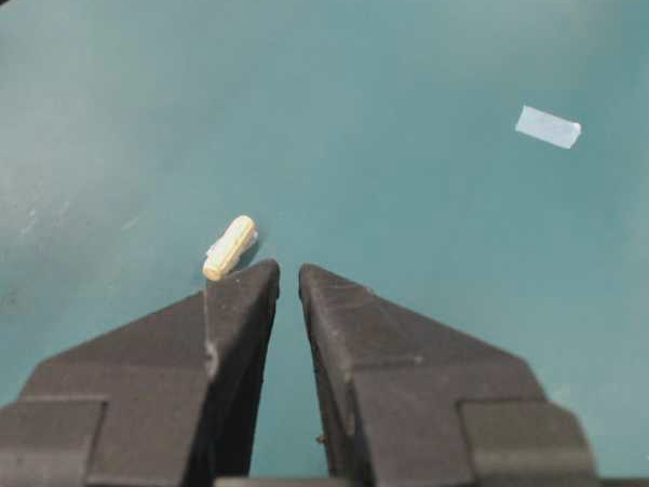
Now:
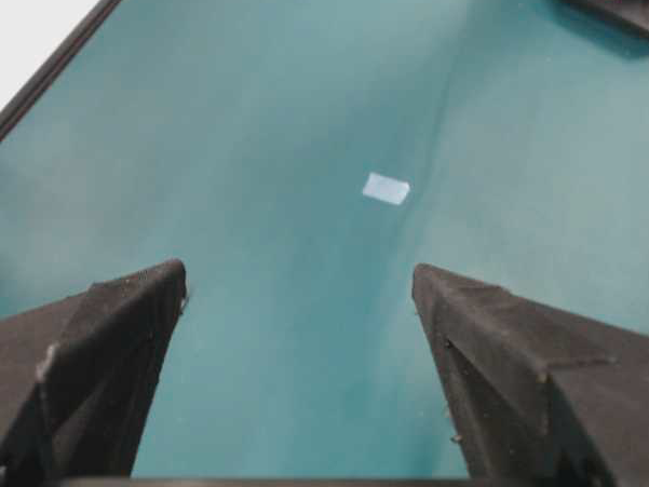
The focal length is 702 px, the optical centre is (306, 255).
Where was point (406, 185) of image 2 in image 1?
[576, 125]
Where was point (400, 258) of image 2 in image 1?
[578, 221]
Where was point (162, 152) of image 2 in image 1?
[226, 54]
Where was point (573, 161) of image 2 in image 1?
out of view
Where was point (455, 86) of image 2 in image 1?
[622, 21]
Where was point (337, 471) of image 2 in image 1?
out of view
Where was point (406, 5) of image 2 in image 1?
out of view
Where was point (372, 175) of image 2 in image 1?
[527, 109]
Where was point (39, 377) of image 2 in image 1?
on the gripper
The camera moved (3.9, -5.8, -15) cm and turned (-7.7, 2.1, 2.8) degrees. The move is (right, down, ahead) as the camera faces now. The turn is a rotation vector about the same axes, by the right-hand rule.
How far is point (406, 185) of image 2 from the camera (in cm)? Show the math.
In image 1: (576, 125)
Lens distortion: small
Corrected for the turn = (576, 125) rotated by (7.7, -2.1, -2.8) degrees = (547, 14)
Shift in y = 14 - 185 = -171 px
Pixels from centre = 14 - 255 = -241 px
Depth = (focal length * move down - pixels from centre * move ahead) / shift = (702 * (-5.8) - (-241) * (-15)) / (-171) = (-4071.6 - 3615) / (-171) = -7686.6 / (-171) = 45.0 cm
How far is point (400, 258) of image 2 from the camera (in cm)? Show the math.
In image 1: (578, 221)
Lens distortion: small
Corrected for the turn = (578, 221) rotated by (7.7, -2.1, -2.8) degrees = (549, 114)
Shift in x = 549 - 400 = 149 px
Pixels from centre = 549 - 306 = 243 px
Depth = (focal length * move right - pixels from centre * move ahead) / shift = (702 * 3.9 - 243 * (-15)) / 149 = (2737.8 - (-3645)) / 149 = 6382.8 / 149 = 42.8 cm
